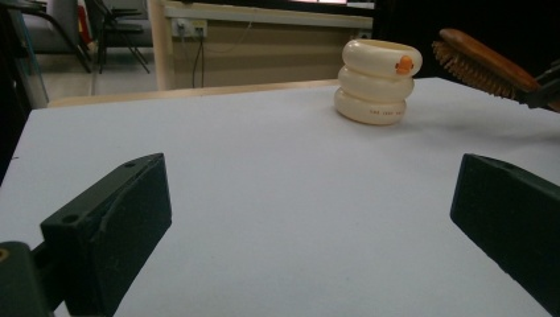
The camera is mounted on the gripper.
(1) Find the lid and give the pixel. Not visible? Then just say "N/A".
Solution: N/A
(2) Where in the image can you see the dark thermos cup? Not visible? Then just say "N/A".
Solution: N/A
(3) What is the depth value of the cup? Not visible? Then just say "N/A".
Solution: 36 cm
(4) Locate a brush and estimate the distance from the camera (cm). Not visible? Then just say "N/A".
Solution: (485, 64), 35 cm
